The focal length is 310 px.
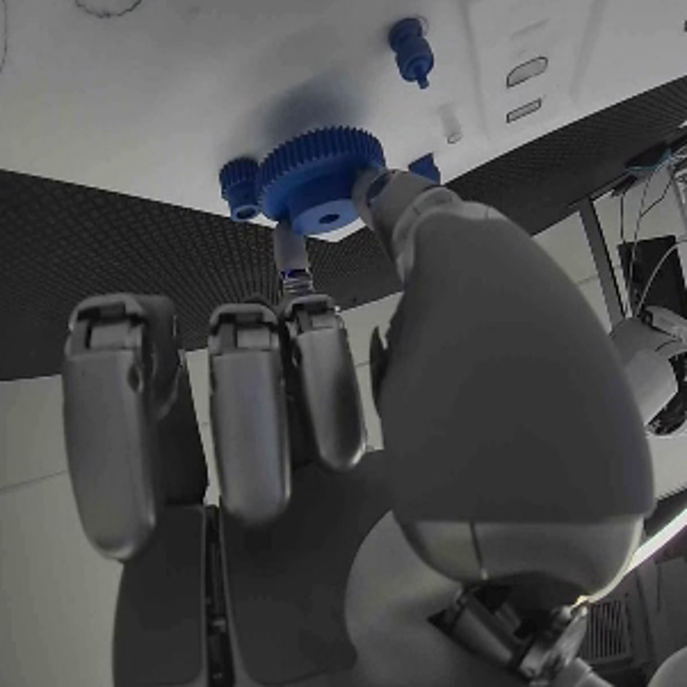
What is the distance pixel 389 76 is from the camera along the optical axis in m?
0.12

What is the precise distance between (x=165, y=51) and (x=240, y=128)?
52mm

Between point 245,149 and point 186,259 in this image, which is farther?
point 186,259

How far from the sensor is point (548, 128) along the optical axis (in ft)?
0.62

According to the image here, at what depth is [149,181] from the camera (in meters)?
0.14

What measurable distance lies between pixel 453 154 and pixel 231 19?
0.589ft

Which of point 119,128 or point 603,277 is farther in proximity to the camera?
point 603,277

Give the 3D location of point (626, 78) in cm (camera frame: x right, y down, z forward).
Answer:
(20.4, -14.5, 12.5)

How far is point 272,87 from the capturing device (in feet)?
0.35

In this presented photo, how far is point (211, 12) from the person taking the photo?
0.07 metres

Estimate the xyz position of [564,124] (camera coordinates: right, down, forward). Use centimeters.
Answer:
(18.4, -14.0, 18.5)

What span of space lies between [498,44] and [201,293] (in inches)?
14.29

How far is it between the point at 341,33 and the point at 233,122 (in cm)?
5.8

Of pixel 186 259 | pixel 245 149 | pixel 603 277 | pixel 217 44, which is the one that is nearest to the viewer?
pixel 217 44

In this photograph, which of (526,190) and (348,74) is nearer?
(348,74)

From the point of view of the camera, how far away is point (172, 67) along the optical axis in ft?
0.27

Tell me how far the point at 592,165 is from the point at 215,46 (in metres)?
0.53

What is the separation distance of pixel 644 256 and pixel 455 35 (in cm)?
81.6

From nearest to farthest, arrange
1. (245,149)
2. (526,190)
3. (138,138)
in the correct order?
(138,138) < (245,149) < (526,190)

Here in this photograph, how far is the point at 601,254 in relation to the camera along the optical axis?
26.69 inches

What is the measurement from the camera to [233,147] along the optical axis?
13.5cm

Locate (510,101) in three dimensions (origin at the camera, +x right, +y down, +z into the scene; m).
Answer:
(0.100, -0.115, 0.144)

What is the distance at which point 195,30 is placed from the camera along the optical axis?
7.1cm
